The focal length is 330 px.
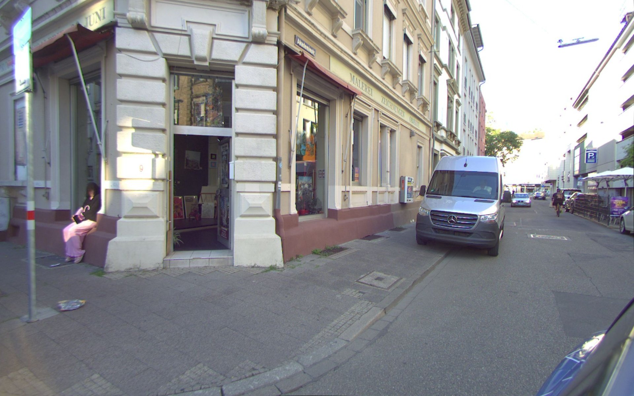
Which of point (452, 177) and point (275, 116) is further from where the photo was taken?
point (452, 177)

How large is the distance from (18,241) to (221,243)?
517 centimetres

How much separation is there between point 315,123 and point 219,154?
9.27ft

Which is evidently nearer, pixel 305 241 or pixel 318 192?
pixel 305 241

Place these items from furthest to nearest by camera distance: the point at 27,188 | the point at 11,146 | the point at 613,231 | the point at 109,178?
the point at 613,231 > the point at 11,146 > the point at 27,188 > the point at 109,178

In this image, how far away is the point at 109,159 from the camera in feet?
19.2

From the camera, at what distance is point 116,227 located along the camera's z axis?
5466 millimetres

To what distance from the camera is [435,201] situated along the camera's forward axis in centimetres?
836

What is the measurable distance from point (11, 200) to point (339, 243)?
8311 millimetres

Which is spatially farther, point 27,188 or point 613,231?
point 613,231

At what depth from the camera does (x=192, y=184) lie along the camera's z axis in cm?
1136

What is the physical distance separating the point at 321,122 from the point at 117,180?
5.02 metres

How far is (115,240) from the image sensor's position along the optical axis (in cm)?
532

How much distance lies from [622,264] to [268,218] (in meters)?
7.37

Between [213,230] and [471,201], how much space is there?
6.67m

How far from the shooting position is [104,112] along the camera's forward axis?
5.85m

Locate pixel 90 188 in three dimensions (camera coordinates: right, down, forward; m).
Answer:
(-4.18, -0.10, 6.15)

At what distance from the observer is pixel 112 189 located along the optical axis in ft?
19.1

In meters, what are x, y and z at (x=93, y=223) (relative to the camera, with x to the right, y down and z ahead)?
(-4.09, 0.52, 6.13)

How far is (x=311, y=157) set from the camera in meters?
8.54

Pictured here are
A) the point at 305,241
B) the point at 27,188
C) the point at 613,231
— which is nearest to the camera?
the point at 305,241

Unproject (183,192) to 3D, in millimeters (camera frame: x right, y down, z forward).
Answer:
(-4347, -43, 11055)

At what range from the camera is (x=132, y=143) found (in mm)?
5434
